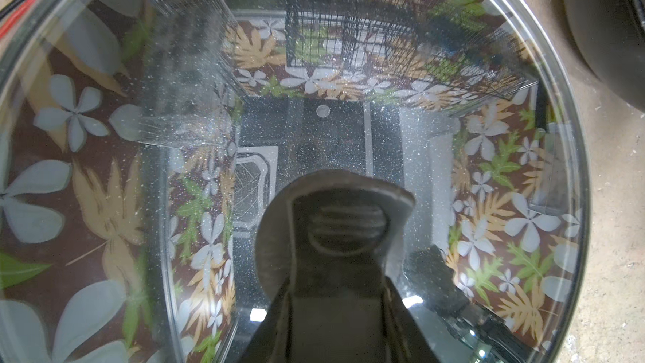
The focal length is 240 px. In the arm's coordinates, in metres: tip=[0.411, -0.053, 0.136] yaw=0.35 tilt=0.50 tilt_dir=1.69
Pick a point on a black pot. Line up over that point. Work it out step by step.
Black pot: at (617, 32)
Going straight down, the gripper lands at: (340, 290)
Offset right in the image: about 0.200 m
Offset up in the image: about 0.129 m
Image right, in the arm's axes = (cos(yaw), sin(yaw)) = (cos(0.35), sin(0.35)) = (0.939, 0.343)
Image up, in the arm's axes = (-sin(yaw), cos(yaw)) = (-0.343, 0.939)
Move = offset right * image right + offset up * image up = 0.200 * (0.939, 0.343) + 0.129 * (-0.343, 0.939) = (0.144, 0.190) m
Goal = tip + move = (0.411, -0.053) + (0.144, 0.190) = (0.555, 0.137) m
Length of the move = sqrt(0.144^2 + 0.190^2) = 0.238 m
Lined up to begin with (within 0.02 m)? 0.238 >= 0.02, so no
